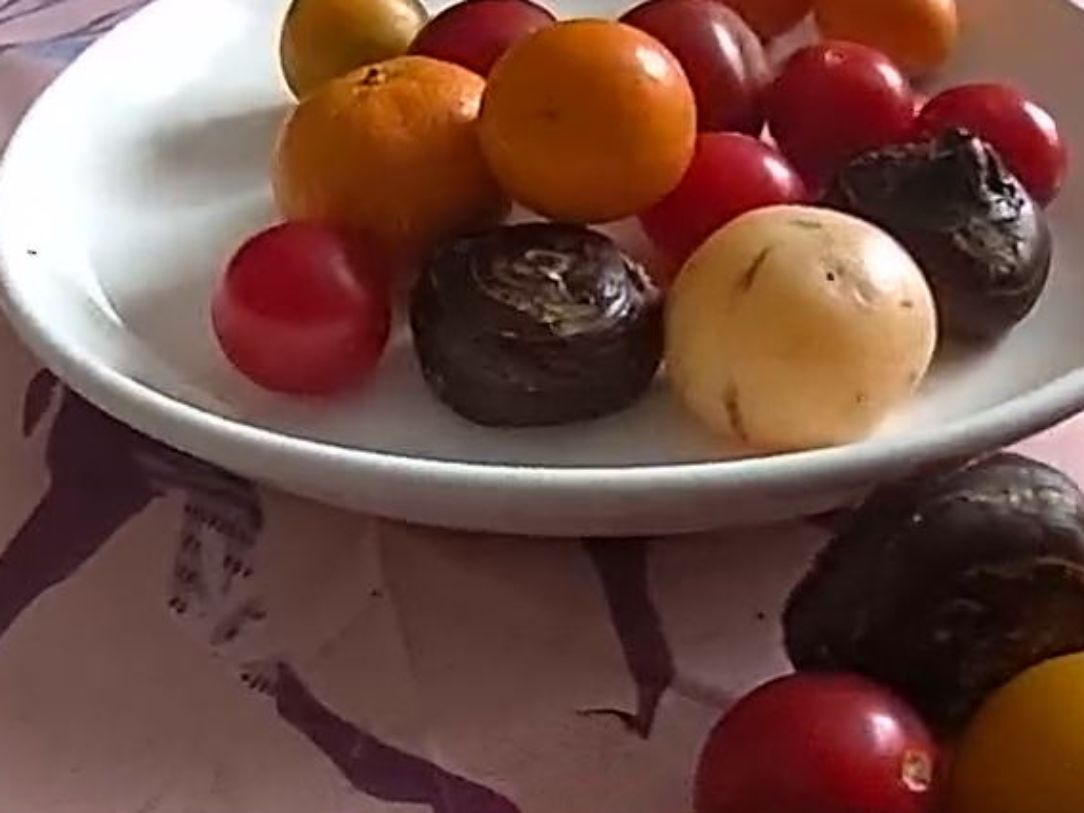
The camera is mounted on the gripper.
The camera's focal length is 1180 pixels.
nearest to cam (the orange at (583, 109)|the white plate at (138, 170)) = The orange
the orange at (583, 109) grip opening = 3.6 centimetres
straight-line distance the orange at (583, 109) to the white plate at (138, 170) = 12.1 centimetres
